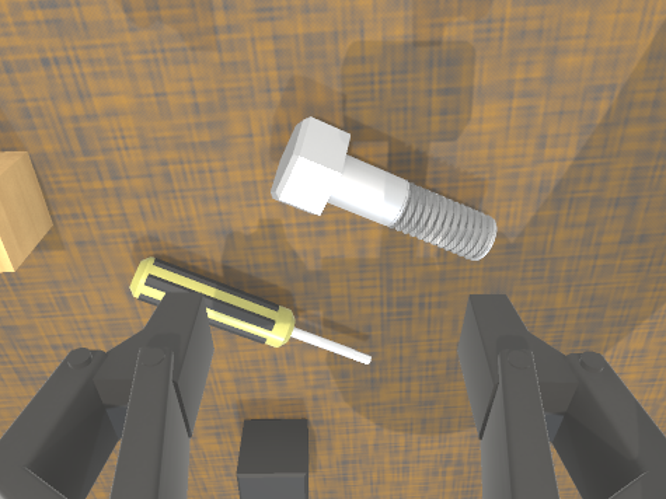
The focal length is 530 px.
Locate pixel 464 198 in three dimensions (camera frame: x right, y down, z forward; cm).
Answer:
(5.6, -2.2, 22.1)

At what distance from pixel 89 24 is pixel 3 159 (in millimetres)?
63

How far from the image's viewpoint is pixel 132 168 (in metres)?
0.211

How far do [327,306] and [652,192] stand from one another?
0.151 m

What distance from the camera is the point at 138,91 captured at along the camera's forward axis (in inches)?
7.62

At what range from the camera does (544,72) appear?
0.632ft

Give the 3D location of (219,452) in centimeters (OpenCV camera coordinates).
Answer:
(-6.7, 12.0, 31.4)

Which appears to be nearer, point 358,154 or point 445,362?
point 358,154

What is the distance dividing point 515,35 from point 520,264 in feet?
0.336

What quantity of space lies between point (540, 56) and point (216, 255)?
0.504ft

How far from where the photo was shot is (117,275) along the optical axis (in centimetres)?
24.0

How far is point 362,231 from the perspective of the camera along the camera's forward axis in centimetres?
23.0

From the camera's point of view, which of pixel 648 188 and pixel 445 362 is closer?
pixel 648 188

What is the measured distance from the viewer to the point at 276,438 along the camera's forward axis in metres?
0.286

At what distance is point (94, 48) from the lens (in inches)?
7.27

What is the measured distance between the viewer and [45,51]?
0.606 ft

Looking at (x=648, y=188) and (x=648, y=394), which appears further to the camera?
(x=648, y=394)
